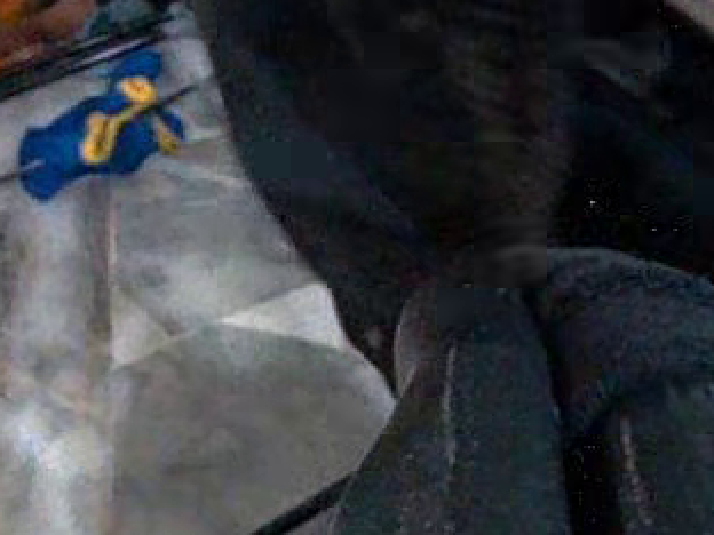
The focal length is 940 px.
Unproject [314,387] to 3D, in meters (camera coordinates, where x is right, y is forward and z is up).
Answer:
(-0.038, 0.892, -0.113)

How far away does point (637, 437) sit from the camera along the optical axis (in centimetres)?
6.3

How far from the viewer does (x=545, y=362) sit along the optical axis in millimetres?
71

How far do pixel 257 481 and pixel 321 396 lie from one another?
9.6 cm

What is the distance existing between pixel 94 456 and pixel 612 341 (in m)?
0.86

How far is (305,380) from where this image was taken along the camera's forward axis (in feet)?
2.94

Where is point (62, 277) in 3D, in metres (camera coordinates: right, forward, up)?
(-0.296, 1.000, -0.010)

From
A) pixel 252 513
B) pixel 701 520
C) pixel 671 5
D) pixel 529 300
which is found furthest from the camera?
pixel 252 513

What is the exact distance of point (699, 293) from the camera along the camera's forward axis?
0.08 m

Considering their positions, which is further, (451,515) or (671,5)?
(671,5)

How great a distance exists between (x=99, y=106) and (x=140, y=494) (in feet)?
1.39

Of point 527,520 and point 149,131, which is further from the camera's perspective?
point 149,131

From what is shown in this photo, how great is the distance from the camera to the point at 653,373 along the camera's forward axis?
66 mm

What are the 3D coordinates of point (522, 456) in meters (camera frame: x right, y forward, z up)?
(0.011, 0.062, -0.013)

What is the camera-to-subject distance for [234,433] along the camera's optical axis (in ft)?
2.87

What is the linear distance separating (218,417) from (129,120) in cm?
34.2

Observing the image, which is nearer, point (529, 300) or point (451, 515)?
point (451, 515)

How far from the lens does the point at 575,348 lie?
7.0 cm

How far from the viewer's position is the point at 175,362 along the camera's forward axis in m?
0.93

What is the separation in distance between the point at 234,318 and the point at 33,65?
0.42 metres

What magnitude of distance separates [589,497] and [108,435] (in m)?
0.87

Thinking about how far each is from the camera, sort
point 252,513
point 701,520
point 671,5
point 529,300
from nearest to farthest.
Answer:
1. point 701,520
2. point 529,300
3. point 671,5
4. point 252,513

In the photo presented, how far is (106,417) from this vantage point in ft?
2.95
